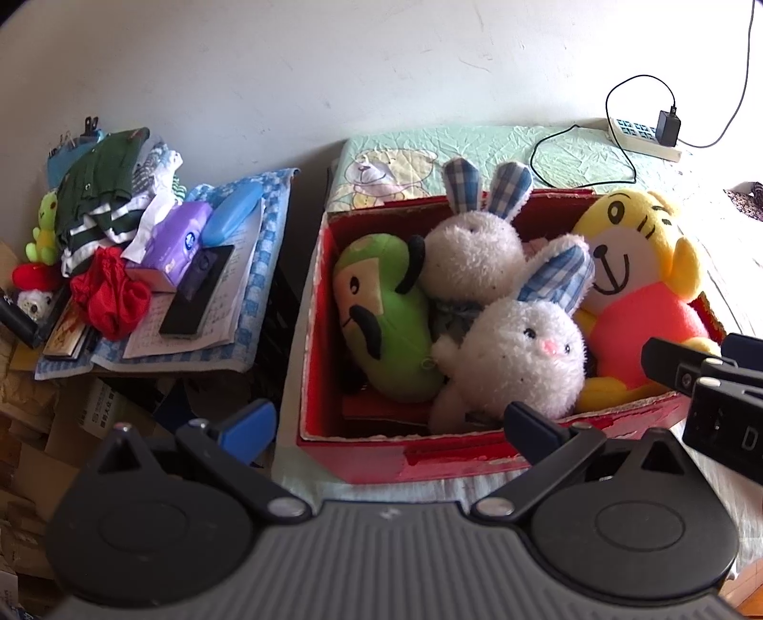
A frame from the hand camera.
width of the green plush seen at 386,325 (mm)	65
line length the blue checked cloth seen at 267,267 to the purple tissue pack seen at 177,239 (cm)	15
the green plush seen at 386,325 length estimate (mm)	123
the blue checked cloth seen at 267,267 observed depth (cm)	47
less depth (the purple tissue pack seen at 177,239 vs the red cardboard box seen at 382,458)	red cardboard box
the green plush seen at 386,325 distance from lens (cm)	23
